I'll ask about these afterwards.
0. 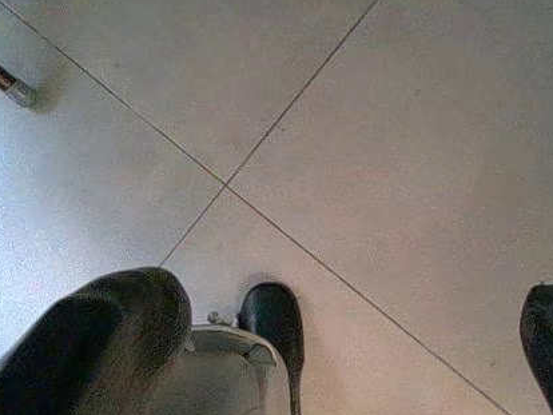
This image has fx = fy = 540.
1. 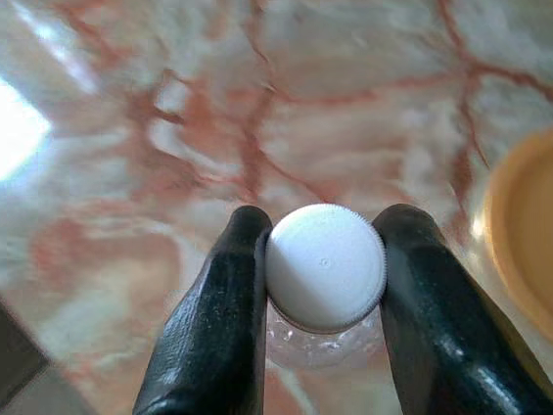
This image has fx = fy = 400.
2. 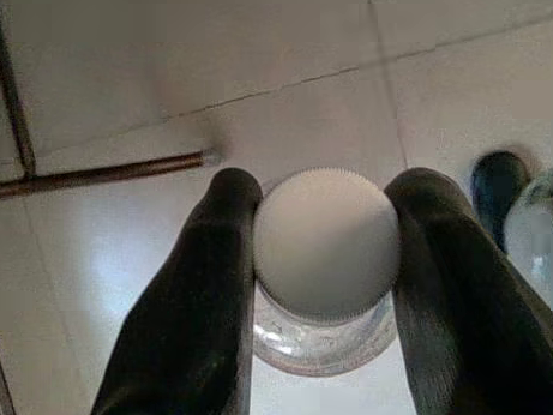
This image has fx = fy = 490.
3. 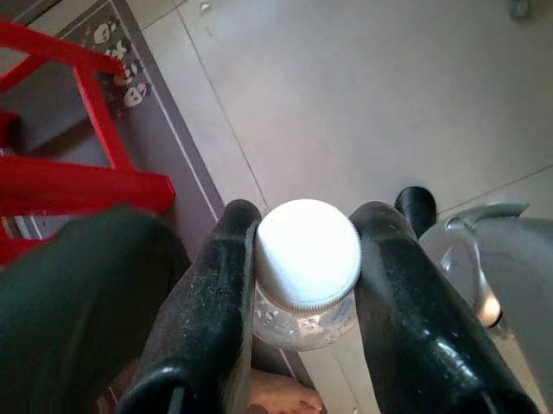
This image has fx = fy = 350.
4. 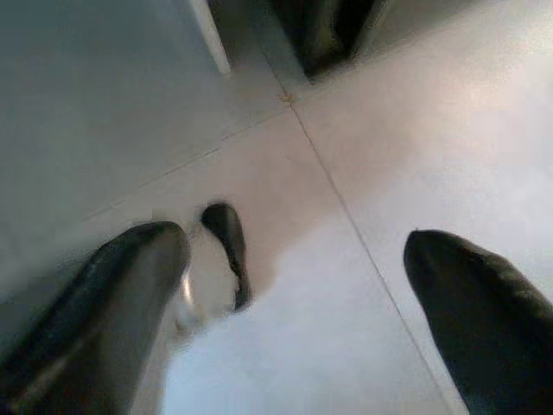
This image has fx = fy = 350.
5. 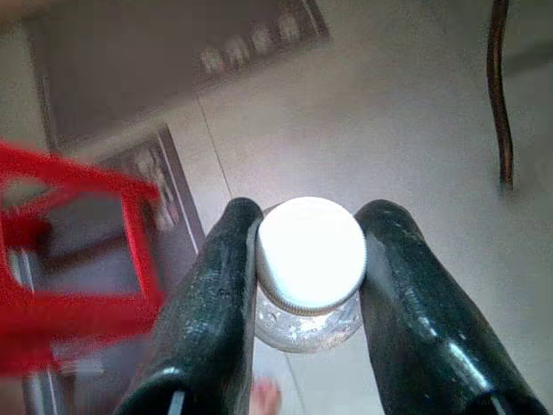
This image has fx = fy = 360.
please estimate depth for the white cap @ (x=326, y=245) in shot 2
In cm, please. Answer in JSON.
{"answer_cm": 8.4}
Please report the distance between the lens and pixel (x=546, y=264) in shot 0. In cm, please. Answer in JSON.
{"answer_cm": 59.5}
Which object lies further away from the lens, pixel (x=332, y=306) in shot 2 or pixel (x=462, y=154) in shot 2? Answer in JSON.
{"answer": "pixel (x=462, y=154) in shot 2"}
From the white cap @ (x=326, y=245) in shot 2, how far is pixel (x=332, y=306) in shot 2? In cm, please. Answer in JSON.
{"answer_cm": 1.0}
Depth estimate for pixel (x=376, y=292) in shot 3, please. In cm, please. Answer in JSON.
{"answer_cm": 7.0}
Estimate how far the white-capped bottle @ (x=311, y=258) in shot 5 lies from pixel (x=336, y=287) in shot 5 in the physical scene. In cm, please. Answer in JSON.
{"answer_cm": 0.8}
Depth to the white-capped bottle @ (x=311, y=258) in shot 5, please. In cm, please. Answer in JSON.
{"answer_cm": 8.3}
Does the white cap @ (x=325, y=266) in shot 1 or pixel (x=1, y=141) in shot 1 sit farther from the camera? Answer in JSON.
{"answer": "pixel (x=1, y=141) in shot 1"}
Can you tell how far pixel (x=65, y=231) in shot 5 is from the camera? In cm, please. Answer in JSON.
{"answer_cm": 84.9}
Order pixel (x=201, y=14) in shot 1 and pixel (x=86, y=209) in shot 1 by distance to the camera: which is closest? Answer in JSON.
{"answer": "pixel (x=86, y=209) in shot 1"}
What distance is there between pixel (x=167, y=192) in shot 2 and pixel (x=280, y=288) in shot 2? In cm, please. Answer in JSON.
{"answer_cm": 66.4}
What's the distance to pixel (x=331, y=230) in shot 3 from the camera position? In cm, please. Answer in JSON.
{"answer_cm": 8.4}
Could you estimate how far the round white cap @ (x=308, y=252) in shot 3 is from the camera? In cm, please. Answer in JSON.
{"answer_cm": 8.2}
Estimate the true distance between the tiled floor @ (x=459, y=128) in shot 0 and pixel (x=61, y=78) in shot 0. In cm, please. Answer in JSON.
{"answer_cm": 46.9}
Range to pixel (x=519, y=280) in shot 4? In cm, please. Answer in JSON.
{"answer_cm": 6.9}
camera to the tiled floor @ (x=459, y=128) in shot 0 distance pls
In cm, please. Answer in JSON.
{"answer_cm": 61.5}
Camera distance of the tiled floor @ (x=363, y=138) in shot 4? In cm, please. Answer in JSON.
{"answer_cm": 62.2}
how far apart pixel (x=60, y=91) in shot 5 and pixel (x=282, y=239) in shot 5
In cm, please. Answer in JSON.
{"answer_cm": 108.4}
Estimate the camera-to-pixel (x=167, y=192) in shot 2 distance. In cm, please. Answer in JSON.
{"answer_cm": 72.5}
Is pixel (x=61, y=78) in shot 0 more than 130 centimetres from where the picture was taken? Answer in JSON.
{"answer": false}
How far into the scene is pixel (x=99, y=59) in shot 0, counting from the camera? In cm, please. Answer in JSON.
{"answer_cm": 66.6}
